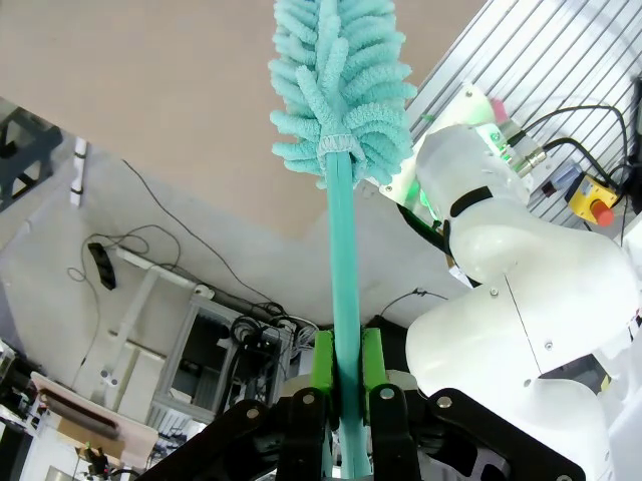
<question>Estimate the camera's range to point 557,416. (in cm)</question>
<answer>26.1</answer>
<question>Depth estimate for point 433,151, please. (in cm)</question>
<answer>53.3</answer>
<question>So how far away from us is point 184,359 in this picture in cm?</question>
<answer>173.8</answer>
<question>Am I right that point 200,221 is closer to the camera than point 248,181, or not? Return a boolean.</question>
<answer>False</answer>
